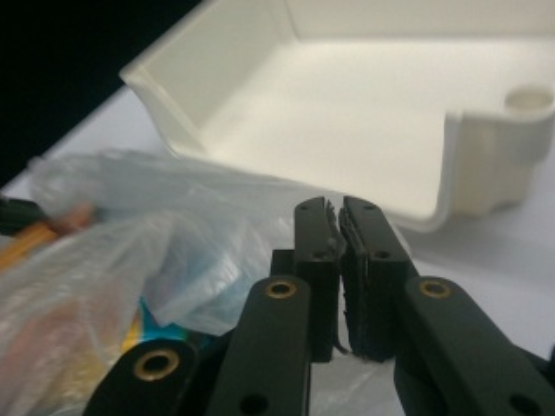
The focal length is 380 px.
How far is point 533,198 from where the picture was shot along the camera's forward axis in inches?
7.60

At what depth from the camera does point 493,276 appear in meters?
0.18

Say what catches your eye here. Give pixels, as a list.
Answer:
- bag (153, 234)

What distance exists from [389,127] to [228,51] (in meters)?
0.18

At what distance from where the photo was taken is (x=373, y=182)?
244 millimetres

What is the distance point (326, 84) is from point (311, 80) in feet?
0.07

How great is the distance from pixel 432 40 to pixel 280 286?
32.3cm

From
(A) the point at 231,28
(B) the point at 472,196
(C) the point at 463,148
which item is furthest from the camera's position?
(A) the point at 231,28

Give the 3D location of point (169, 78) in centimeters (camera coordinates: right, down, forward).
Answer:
(-9.1, -11.0, 32.6)

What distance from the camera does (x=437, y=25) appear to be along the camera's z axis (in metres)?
0.31

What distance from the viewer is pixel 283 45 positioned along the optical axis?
16.01 inches

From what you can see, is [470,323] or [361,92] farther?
[361,92]

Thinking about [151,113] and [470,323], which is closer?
[470,323]

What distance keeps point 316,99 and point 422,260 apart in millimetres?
184

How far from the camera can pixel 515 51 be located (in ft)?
0.88

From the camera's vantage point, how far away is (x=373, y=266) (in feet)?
0.25

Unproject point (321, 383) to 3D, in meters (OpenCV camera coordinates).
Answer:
(0.021, 0.081, 0.172)

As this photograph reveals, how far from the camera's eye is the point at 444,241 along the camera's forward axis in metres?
0.20
